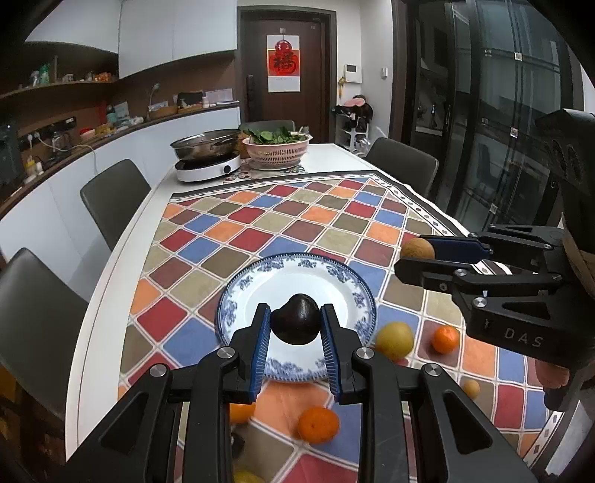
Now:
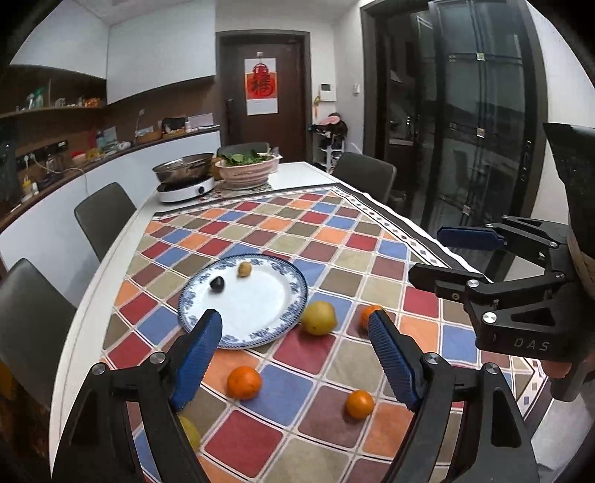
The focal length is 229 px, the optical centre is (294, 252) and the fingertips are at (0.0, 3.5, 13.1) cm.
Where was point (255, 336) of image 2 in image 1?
[322, 363]
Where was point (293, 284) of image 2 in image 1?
[356, 294]
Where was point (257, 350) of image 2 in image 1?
[325, 381]
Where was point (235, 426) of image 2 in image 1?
[306, 472]
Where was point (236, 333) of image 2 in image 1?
[298, 360]
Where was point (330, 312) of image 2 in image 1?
[408, 334]
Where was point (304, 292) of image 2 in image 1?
[371, 306]
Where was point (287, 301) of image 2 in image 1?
[353, 316]
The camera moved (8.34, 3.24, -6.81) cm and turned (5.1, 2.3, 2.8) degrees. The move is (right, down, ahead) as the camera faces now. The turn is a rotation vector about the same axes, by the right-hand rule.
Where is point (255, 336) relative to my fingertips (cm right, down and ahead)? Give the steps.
In image 1: (322, 363)
Lens distortion: too large to triangulate
Estimated depth ≈ 29.6 cm
Right of the camera ≈ -5.4 cm
Down from the camera ≈ 11.4 cm
Offset = (right, down, depth) − fingertips = (-5.4, 11.4, 29.6) − (0.0, 3.5, 13.1) = (-5.4, 7.9, 16.5) cm
Would closing now pinch that exact spot? no
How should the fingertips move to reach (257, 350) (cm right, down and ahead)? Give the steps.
In image 1: (325, 381)
Lens distortion: too large to triangulate
Estimated depth ≈ 28.7 cm
Right of the camera ≈ -5.1 cm
Down from the camera ≈ 13.3 cm
Offset = (right, down, depth) − fingertips = (-5.1, 13.3, 28.7) − (0.0, 3.5, 13.1) = (-5.1, 9.8, 15.6) cm
Would closing now pinch that exact spot? no
